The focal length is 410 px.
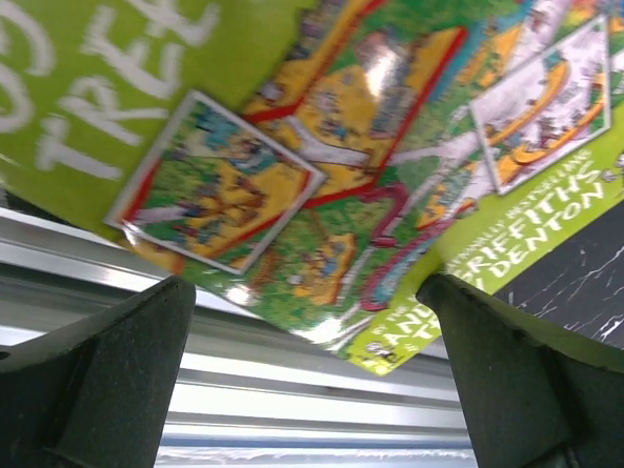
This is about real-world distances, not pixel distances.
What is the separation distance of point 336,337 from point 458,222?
0.191 ft

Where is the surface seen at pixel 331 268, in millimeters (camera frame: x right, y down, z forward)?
(6, 10, 124)

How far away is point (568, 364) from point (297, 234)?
6.8 cm

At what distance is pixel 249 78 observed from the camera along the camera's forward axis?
3.34 inches

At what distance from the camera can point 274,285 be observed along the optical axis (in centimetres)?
12.1

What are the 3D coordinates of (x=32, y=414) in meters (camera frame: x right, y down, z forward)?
(-0.046, 0.030, 0.067)

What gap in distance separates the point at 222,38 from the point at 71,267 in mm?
88

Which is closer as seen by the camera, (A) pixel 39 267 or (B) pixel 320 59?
(B) pixel 320 59

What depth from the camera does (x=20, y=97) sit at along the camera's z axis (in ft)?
0.247

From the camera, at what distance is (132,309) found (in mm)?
107

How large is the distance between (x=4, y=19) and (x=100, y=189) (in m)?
0.033

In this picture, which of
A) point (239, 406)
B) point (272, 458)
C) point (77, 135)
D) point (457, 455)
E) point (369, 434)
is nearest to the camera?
point (77, 135)

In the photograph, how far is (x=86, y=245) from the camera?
124mm

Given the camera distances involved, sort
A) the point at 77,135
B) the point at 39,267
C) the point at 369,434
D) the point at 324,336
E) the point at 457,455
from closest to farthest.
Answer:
the point at 77,135
the point at 39,267
the point at 324,336
the point at 369,434
the point at 457,455

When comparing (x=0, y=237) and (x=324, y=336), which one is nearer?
(x=0, y=237)

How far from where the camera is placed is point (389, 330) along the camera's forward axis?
153mm

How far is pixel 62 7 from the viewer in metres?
0.069

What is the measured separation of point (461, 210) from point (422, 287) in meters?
0.032

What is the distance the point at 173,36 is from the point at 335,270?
0.248 feet

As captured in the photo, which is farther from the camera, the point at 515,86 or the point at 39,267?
the point at 39,267

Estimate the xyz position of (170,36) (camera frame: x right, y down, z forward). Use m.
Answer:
(-0.026, -0.037, 0.076)

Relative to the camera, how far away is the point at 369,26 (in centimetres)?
8.5

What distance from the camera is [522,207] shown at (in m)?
0.134
